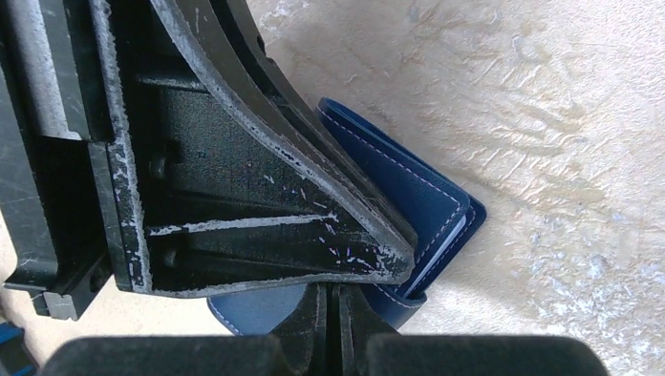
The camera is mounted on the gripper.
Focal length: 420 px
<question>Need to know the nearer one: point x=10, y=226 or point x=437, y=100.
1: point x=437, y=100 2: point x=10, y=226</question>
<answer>2</answer>
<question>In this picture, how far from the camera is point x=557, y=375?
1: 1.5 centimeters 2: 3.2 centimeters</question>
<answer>2</answer>
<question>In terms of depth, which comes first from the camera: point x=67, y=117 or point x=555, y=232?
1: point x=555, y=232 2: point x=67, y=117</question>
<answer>2</answer>
